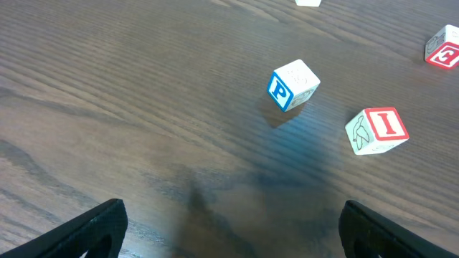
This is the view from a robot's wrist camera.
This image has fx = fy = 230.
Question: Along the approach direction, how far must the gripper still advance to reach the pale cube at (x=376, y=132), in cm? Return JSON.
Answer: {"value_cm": 9.0}

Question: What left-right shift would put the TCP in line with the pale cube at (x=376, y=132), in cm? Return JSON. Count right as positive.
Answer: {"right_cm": 11.4}

